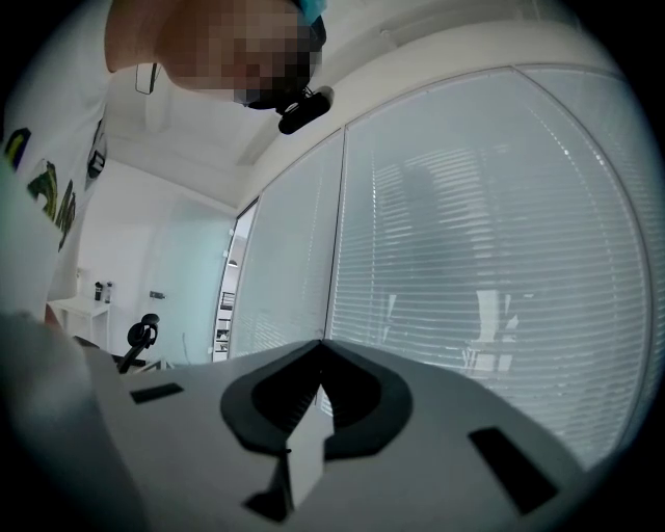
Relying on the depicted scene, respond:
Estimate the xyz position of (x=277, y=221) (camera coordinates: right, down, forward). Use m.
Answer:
(-0.398, -0.313, 1.096)

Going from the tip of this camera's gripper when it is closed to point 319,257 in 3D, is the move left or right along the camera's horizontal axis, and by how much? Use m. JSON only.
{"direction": "left", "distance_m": 0.052}

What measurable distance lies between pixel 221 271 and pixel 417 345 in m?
2.391

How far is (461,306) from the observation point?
1.085 feet

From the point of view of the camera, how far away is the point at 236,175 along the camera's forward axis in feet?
7.236

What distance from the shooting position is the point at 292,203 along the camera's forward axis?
1014 mm

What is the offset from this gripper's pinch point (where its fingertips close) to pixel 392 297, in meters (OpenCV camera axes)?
(0.192, 0.050, 0.356)

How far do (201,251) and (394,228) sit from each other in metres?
2.364

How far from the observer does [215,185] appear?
197.4cm

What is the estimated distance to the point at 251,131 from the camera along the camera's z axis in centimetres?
170.3

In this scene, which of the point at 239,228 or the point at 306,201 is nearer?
the point at 306,201

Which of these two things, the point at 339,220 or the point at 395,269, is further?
the point at 339,220

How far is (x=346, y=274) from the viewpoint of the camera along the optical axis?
0.597 m

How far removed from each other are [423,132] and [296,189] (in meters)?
0.833

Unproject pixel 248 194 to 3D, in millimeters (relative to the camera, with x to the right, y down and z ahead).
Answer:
(-1149, -961, 1914)

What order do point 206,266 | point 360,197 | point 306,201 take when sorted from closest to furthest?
1. point 360,197
2. point 306,201
3. point 206,266

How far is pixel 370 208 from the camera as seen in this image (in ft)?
1.940

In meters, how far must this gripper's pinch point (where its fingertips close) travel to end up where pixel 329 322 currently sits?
0.519

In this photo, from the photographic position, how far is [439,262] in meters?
0.393

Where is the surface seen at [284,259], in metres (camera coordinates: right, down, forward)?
(-0.288, -0.032, 0.917)

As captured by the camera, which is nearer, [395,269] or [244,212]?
[395,269]

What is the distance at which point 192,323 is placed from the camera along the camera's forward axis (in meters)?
1.601

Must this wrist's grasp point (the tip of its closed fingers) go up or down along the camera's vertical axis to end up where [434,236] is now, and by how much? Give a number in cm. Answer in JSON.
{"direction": "up", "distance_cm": 13.6}

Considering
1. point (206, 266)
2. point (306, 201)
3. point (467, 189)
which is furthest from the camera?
point (206, 266)

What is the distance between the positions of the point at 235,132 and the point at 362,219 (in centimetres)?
255.7

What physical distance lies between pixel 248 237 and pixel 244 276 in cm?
40.5

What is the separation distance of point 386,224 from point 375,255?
11.4cm
